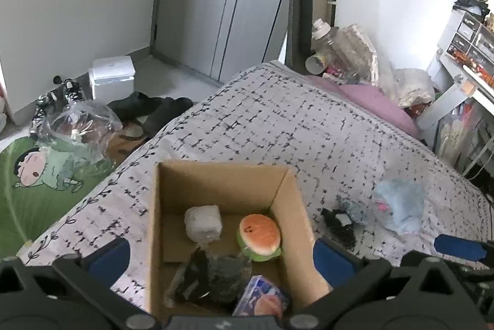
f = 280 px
would the watermelon plush be more than 9.7 cm across
Answer in JSON.
Answer:
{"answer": false}
How long would a straight line from the watermelon plush at pixel (260,233) to the green cartoon mat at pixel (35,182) be? [centimeters] Answer in JSON.
Answer:
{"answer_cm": 89}
Do you think the grey-blue fluffy toy or the open cardboard box is closer to the camera? Answer in JSON.
Answer:
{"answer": "open cardboard box"}
Tell me which of the dark crinkly packet and the white bin sits nearer to the lens. Answer in JSON.
Answer:
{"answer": "dark crinkly packet"}
